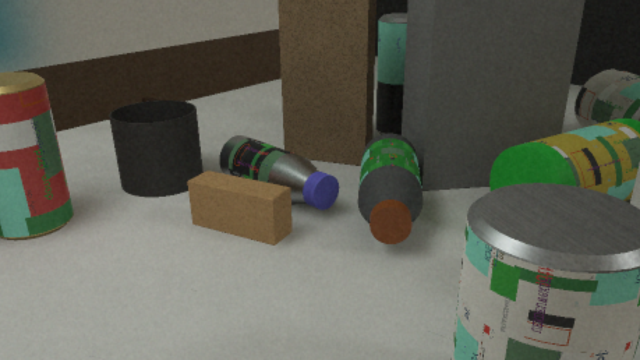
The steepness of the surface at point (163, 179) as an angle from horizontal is 90 deg.
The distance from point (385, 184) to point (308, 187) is 7 centimeters.
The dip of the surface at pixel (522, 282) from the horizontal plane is 90 deg.
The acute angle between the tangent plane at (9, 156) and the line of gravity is 0 deg.
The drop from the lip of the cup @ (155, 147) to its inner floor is 7 centimeters.
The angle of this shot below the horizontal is 22 deg.
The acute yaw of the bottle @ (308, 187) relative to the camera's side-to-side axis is 46 deg.
